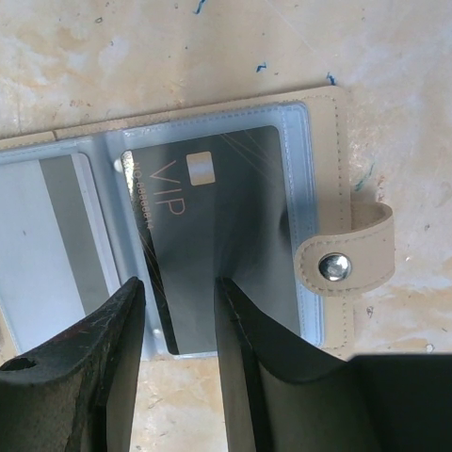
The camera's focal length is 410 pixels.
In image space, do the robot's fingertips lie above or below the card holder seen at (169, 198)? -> below
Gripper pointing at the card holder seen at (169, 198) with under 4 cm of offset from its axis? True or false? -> true
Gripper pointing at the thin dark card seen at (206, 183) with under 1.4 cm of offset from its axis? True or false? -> false
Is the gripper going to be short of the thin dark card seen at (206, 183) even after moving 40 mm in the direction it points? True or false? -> false
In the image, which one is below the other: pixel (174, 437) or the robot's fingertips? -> pixel (174, 437)
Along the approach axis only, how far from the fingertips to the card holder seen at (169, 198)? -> 2.8 cm
